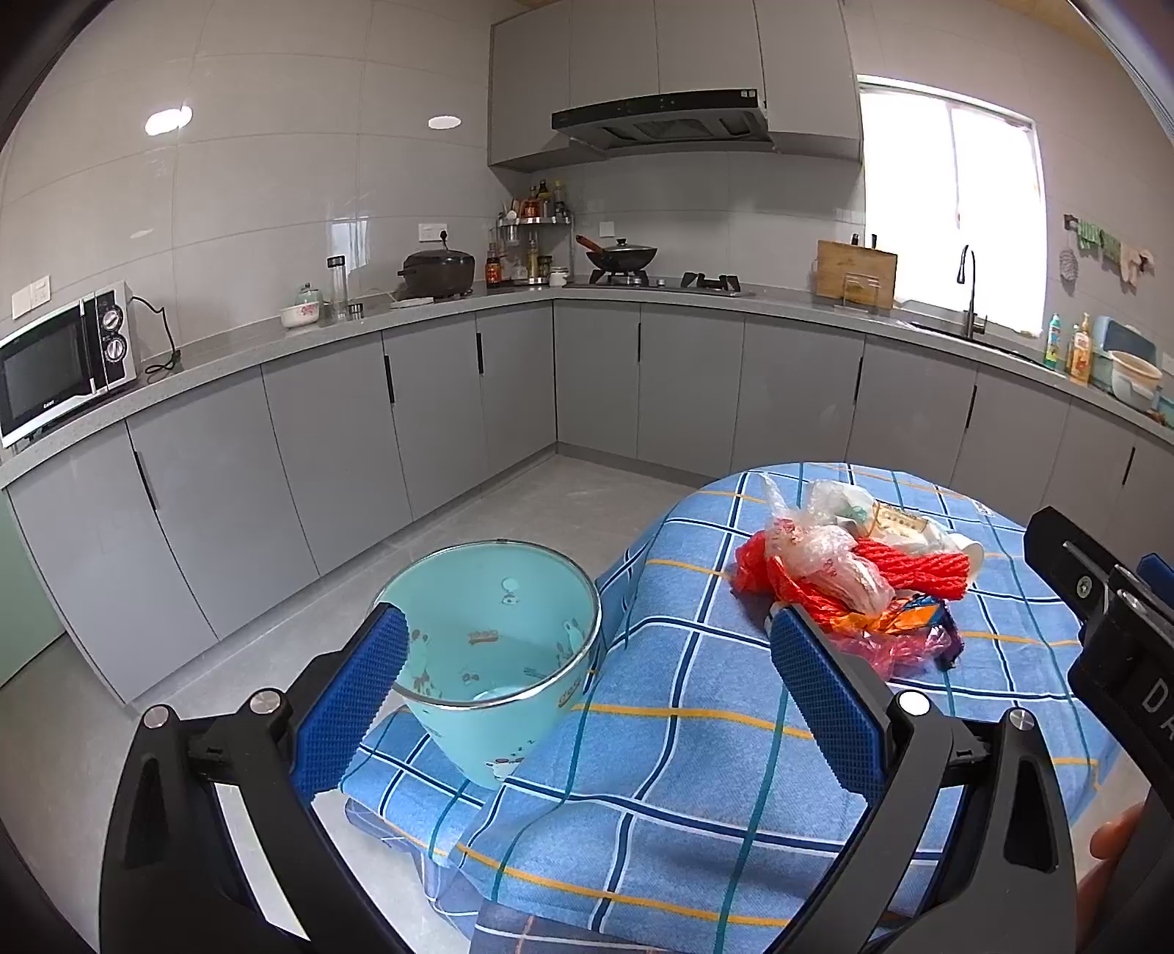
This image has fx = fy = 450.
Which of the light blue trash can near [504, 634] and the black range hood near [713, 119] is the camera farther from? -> The black range hood
